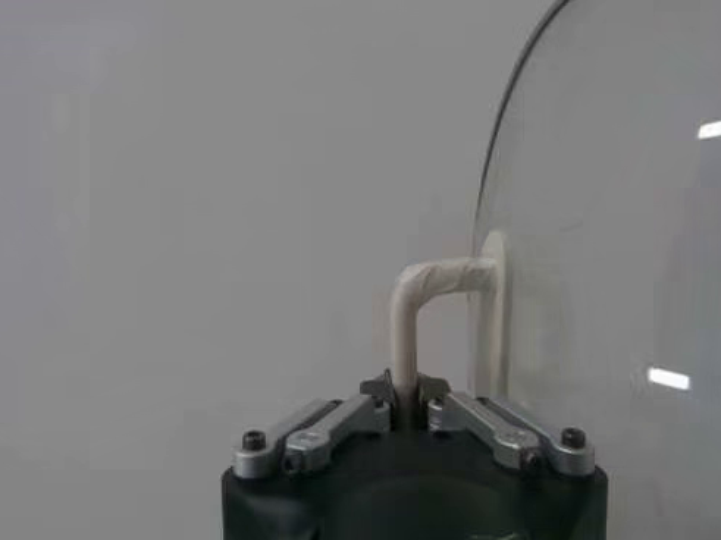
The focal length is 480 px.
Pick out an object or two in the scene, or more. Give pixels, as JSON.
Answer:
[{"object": "lid", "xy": [667, 250]}]

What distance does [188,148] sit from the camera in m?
0.568

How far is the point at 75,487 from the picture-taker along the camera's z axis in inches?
22.25

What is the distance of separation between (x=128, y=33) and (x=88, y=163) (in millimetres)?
165

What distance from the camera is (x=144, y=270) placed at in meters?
0.568

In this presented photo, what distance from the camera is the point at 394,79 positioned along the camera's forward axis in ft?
1.727

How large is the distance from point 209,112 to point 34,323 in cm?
32.9

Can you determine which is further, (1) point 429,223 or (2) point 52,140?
(2) point 52,140

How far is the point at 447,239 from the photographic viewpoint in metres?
0.512

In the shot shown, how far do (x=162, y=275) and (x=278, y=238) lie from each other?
0.145 meters

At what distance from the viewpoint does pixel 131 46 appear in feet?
1.926

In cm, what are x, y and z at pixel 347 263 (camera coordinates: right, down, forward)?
(-1.4, -0.7, 52.9)

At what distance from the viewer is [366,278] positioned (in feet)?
1.722

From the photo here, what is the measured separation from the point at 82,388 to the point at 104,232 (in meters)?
0.184

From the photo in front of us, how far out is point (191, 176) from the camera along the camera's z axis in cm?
56.5

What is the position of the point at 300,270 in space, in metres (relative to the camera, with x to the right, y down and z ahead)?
(-0.066, 0.001, 0.538)
